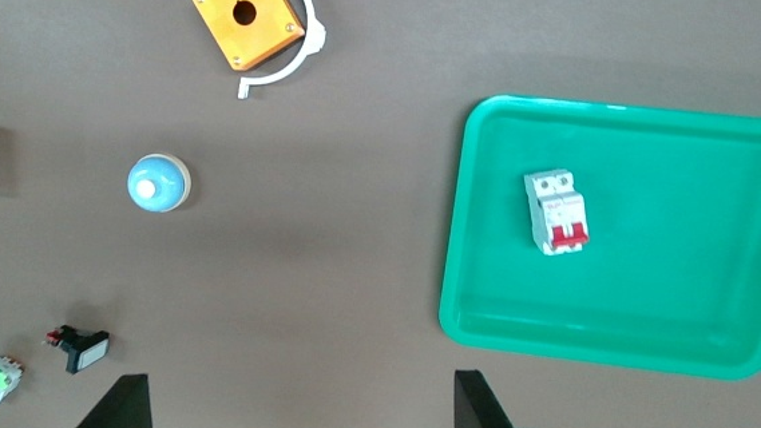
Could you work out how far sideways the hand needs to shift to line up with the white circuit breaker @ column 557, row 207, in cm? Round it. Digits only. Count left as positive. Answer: -21
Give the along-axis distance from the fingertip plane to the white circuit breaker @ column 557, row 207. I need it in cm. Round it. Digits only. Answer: 31
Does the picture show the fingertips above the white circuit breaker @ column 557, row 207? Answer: no
